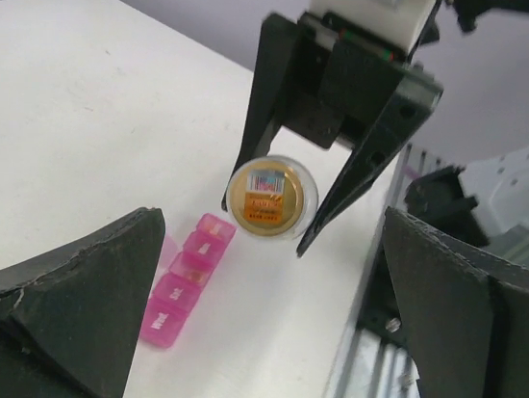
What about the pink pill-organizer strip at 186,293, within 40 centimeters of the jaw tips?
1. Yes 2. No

1. Yes

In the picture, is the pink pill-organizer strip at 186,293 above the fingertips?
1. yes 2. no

2. no

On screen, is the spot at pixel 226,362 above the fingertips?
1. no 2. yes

1. no

